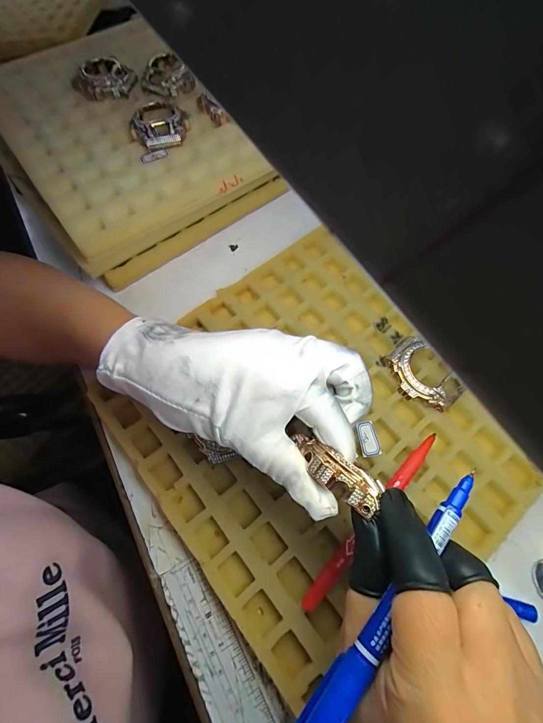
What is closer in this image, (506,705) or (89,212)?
(506,705)

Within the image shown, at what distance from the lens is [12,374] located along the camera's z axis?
0.695 m

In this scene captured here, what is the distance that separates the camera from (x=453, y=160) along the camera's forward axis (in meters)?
0.437

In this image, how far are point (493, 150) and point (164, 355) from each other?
505 mm

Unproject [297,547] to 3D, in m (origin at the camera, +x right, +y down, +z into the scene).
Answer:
(0.016, 0.115, 0.213)

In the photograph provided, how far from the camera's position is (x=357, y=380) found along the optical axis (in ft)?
0.587

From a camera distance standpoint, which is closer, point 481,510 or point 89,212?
point 481,510

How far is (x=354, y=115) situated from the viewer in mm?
329

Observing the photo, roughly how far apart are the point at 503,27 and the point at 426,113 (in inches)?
3.53

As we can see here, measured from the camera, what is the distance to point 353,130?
34.5cm

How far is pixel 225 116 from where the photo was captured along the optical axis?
0.306 metres

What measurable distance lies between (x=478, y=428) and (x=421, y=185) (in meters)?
0.356

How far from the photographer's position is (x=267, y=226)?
366mm

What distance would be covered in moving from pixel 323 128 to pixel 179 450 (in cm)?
31.2

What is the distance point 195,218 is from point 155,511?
0.240m

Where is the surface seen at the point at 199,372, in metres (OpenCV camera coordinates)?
(-0.034, 0.005, 0.163)

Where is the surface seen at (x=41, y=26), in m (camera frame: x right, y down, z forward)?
(-0.267, -0.390, 0.398)

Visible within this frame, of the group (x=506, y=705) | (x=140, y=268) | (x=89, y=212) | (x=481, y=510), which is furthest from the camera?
(x=140, y=268)

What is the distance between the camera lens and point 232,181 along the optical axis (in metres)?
0.292

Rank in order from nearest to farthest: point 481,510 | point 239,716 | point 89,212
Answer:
1. point 239,716
2. point 481,510
3. point 89,212

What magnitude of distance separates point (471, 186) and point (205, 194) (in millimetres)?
390

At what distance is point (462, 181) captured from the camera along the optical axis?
46.4 cm
